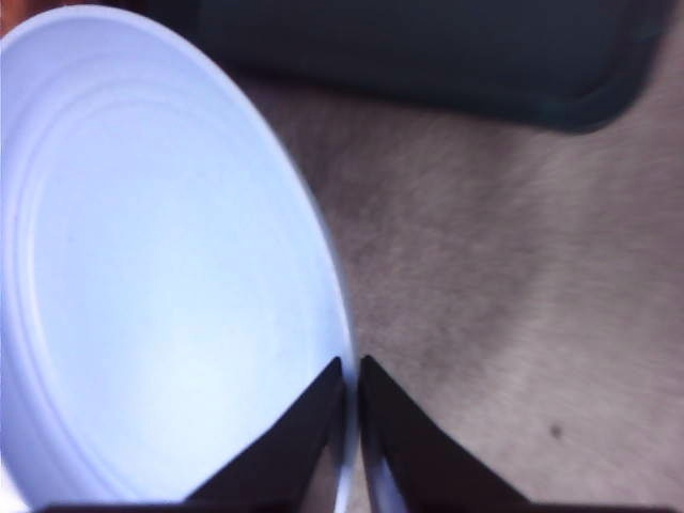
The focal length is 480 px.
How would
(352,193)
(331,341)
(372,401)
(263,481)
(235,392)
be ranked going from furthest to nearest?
(352,193) > (235,392) > (331,341) > (372,401) > (263,481)

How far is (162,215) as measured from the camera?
0.159 metres

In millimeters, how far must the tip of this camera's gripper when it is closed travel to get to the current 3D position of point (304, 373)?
22

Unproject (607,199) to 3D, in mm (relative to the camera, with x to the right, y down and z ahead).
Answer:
(100, -22, 189)

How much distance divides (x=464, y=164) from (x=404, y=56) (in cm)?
5.5

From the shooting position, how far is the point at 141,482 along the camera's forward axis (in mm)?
179

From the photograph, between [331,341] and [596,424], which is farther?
[596,424]

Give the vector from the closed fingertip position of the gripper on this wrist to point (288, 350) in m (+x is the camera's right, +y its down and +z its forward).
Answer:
(-0.019, -0.002, 0.019)

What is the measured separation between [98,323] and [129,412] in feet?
0.116

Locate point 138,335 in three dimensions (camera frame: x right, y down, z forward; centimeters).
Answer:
(-7.7, 2.9, 17.5)

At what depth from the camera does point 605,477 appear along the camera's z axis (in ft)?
0.616

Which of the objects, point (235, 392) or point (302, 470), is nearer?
point (302, 470)

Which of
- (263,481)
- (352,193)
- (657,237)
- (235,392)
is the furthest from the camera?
(352,193)

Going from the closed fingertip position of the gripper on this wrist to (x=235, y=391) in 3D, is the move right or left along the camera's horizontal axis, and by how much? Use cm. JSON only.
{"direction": "left", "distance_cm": 3.8}

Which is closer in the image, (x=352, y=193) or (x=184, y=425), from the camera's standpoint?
(x=184, y=425)

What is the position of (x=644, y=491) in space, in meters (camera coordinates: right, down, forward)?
(0.112, 0.090, 0.183)

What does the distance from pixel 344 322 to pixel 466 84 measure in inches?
5.46

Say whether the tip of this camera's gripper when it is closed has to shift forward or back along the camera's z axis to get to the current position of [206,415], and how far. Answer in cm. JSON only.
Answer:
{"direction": "forward", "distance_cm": 3.9}

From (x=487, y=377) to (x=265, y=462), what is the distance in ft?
0.485

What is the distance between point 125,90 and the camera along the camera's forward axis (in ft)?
0.482

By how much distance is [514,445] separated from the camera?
19.9 centimetres

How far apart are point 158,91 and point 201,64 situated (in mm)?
24

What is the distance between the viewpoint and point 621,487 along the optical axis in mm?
186

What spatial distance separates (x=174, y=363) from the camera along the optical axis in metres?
0.168

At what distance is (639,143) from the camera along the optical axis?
0.610 feet

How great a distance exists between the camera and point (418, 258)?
0.213m

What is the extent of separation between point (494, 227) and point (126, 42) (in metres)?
0.148
